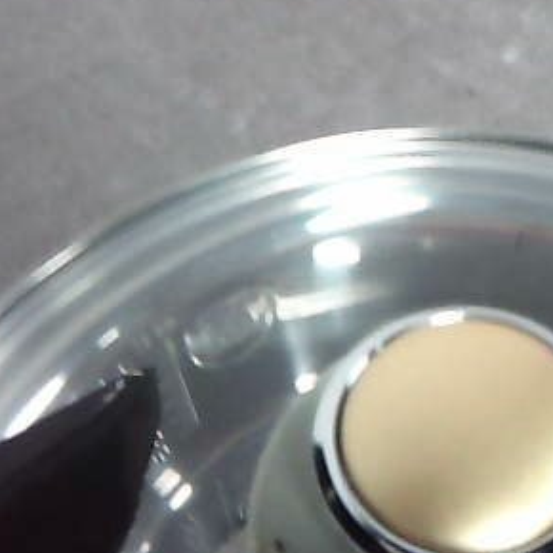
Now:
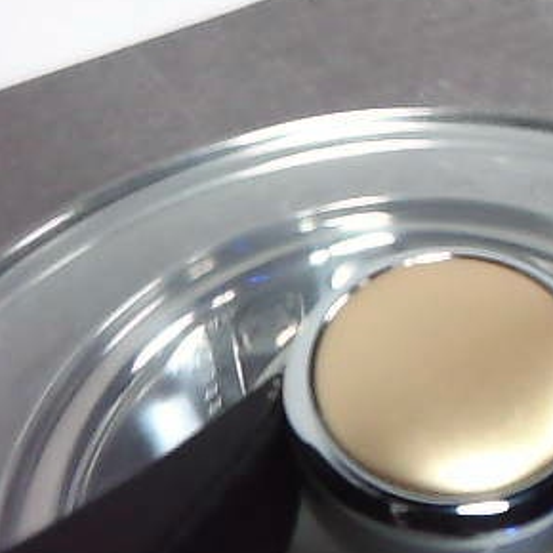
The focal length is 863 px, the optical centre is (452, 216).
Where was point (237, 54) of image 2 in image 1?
out of view
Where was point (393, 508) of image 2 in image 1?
moved
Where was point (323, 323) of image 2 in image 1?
moved
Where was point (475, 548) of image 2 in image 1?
moved
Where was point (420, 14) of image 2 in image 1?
out of view
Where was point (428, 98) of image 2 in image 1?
out of view
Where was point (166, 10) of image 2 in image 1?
out of view
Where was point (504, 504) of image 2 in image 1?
moved
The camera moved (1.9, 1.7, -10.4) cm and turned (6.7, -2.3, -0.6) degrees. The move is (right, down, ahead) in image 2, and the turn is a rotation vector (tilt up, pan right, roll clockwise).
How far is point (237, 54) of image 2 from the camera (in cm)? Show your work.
Same point in image 1: out of view, so can't triangulate
Estimated depth ≈ 68.7 cm
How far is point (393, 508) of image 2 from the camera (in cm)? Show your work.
Same point in image 1: it moved, so can't triangulate
Estimated depth ≈ 9.2 cm
